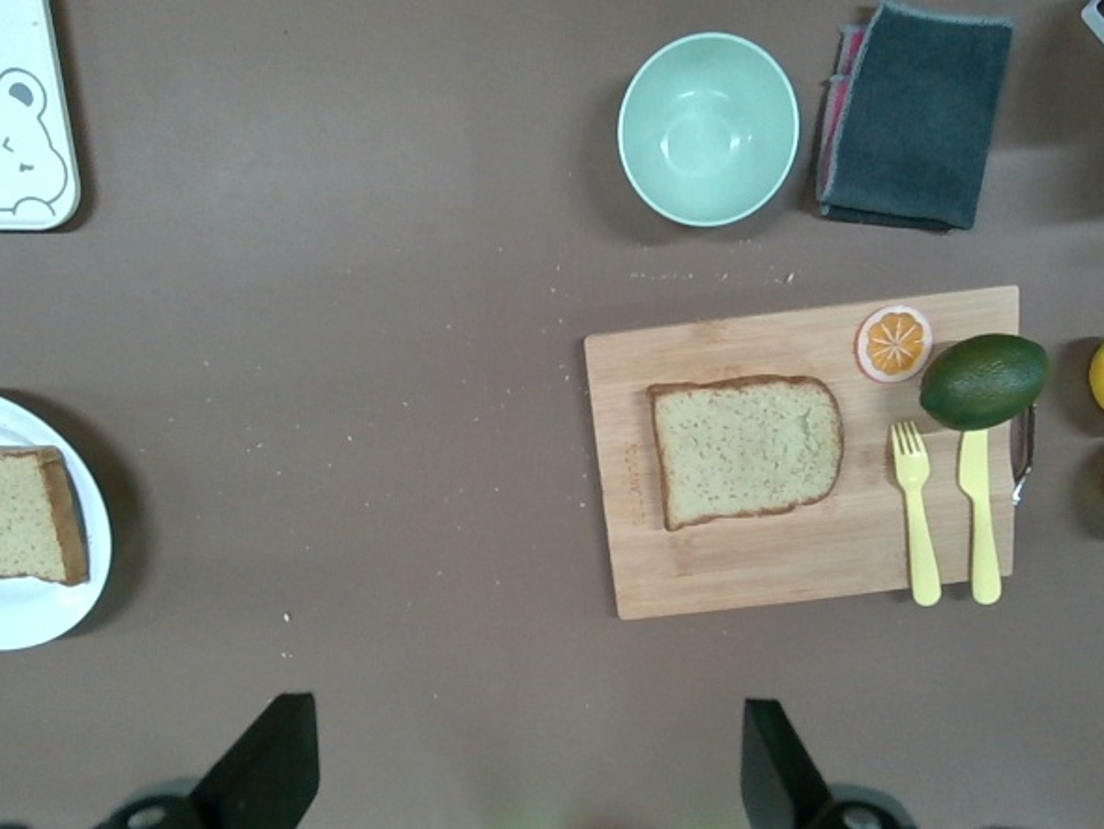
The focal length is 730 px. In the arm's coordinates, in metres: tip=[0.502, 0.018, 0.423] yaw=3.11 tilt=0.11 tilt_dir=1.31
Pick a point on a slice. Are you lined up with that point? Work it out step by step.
Slice: pixel (749, 448)
Going straight down, the gripper lands at: (579, 408)
Gap right in the image ≈ 0.131 m
Gap up in the image ≈ -0.025 m
Image right, in the arm's axes = (cos(yaw), sin(yaw)) = (cos(3.11), sin(3.11)) = (-1.000, 0.032)
Image up, in the arm's axes = (-sin(yaw), cos(yaw)) = (-0.032, -1.000)
Move = gap right * image right + gap up * image up = 0.131 * (-1.000, 0.032) + (-0.025) * (-0.032, -1.000) = (-0.130, 0.029) m
Goal = tip + move = (0.502, 0.018) + (-0.130, 0.029) = (0.372, 0.047) m
Length of the move = sqrt((-0.130)^2 + 0.029^2) = 0.133 m
Lined up (within 0.02 m)? 0.133 >= 0.02, so no
